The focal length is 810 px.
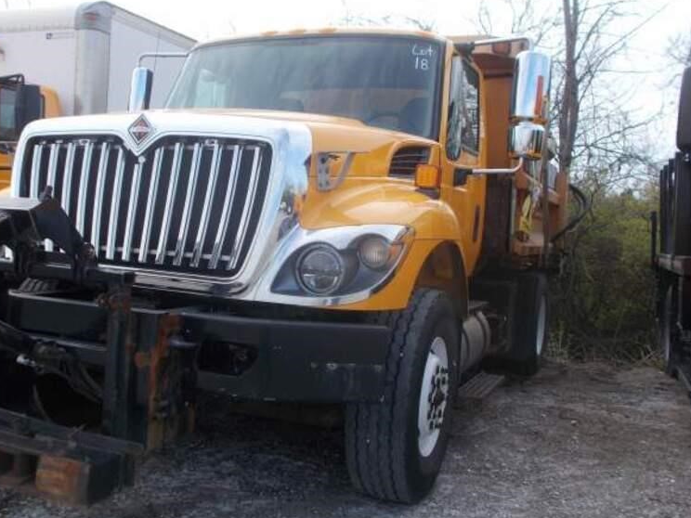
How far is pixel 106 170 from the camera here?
369 cm

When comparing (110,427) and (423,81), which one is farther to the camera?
(423,81)

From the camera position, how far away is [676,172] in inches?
243

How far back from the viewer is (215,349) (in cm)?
337

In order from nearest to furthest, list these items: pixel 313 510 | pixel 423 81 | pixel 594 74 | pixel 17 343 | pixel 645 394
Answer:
pixel 17 343 < pixel 313 510 < pixel 423 81 < pixel 645 394 < pixel 594 74

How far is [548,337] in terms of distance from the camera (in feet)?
28.5

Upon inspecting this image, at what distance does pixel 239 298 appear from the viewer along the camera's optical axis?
11.0ft

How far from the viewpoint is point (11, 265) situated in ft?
11.3

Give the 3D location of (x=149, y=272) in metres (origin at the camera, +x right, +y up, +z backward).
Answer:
(-0.88, -0.06, -3.56)

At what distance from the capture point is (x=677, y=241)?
600 centimetres

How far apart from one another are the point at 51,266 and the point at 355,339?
1302mm

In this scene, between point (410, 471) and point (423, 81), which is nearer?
point (410, 471)

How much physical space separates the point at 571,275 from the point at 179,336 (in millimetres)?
6915

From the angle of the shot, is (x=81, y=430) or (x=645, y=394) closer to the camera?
(x=81, y=430)

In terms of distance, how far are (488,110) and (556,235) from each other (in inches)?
89.0

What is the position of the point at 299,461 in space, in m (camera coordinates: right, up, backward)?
(-0.26, -1.13, -4.48)

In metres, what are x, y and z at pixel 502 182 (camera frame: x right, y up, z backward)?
(1.13, 0.55, -5.87)

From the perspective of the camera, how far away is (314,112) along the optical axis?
4672mm

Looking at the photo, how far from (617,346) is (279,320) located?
6467 mm

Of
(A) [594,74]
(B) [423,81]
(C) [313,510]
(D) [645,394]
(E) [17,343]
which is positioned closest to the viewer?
(E) [17,343]

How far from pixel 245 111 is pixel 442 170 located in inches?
44.9

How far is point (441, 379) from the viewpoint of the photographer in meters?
4.07

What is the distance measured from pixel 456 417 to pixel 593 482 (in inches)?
53.4
